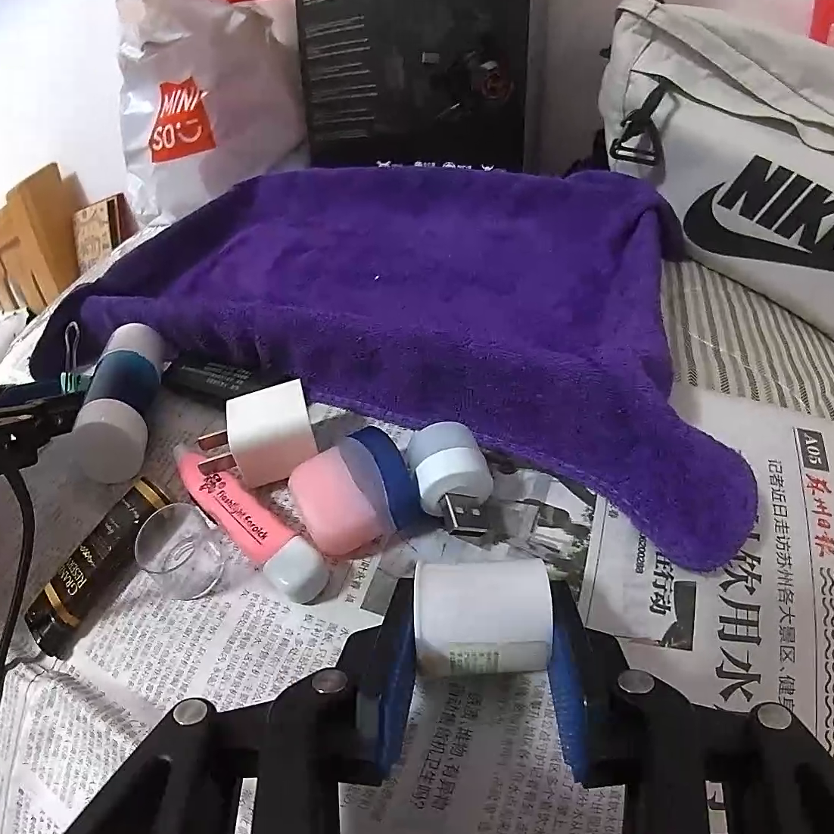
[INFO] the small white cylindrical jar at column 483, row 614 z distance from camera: 4 inches
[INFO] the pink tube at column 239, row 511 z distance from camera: 5 inches
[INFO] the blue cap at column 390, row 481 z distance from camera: 5 inches
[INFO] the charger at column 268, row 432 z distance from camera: 5 inches
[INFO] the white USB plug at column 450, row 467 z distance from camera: 5 inches
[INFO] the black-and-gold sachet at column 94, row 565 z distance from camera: 5 inches
